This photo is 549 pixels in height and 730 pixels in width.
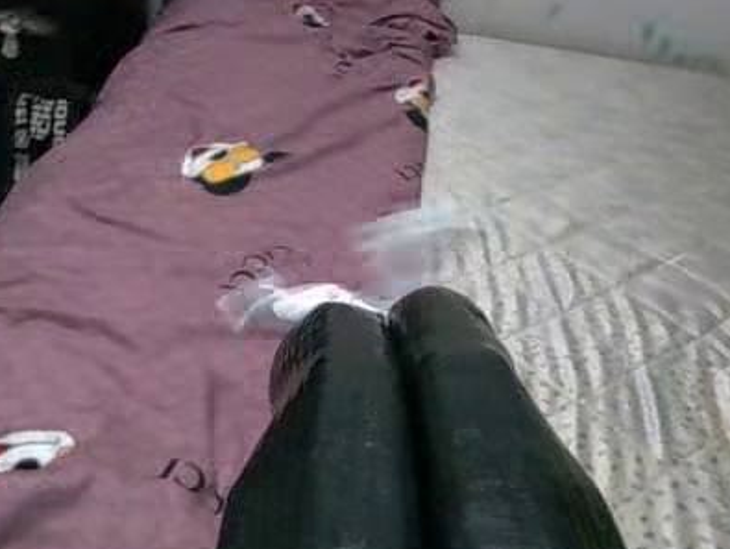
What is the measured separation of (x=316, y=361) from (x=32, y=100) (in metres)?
1.262

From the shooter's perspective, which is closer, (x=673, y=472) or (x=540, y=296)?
(x=673, y=472)

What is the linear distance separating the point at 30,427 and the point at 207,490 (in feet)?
0.472

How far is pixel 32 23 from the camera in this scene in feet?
3.790

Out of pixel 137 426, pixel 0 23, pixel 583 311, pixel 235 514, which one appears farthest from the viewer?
pixel 0 23

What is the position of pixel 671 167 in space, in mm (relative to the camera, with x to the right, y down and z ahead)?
(429, -150, 1077)

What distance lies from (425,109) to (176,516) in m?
0.764

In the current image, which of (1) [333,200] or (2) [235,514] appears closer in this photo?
(2) [235,514]

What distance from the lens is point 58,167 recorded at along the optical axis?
2.765 feet

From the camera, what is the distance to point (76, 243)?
72.0cm

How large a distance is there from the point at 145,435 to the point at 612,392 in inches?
15.95

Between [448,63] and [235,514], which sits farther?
[448,63]

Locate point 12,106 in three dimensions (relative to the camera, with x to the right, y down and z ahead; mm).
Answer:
(-566, -269, 1184)

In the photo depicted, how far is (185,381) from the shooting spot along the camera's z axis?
1.862 ft

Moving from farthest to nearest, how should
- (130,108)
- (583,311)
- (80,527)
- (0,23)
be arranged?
1. (0,23)
2. (130,108)
3. (583,311)
4. (80,527)

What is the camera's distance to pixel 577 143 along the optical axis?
3.606ft

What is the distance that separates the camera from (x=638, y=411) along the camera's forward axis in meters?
0.664

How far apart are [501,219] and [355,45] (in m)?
0.441

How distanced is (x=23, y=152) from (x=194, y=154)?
0.474 m

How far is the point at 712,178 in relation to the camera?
1.066 meters

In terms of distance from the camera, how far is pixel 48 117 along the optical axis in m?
1.193

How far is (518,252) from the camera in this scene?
0.842m

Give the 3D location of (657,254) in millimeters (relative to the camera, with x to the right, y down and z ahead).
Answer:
(333, -23, 879)
